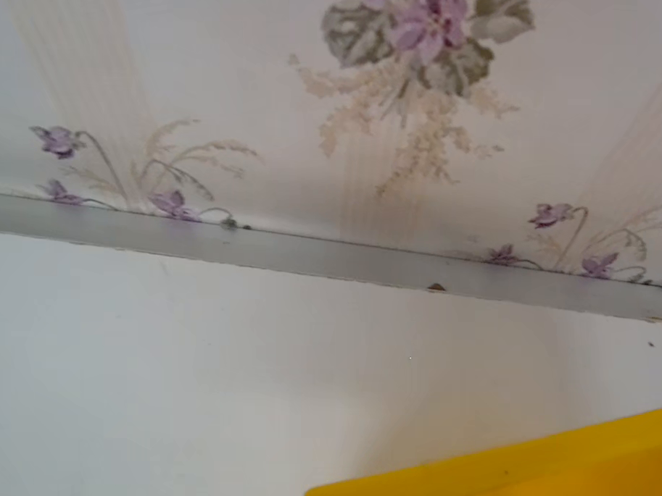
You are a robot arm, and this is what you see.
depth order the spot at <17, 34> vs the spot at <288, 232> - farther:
spot at <288, 232>
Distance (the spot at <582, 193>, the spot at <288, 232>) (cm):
14.8
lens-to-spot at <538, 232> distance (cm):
24.5
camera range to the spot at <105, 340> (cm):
22.1
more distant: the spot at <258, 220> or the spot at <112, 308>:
spot at <258, 220>
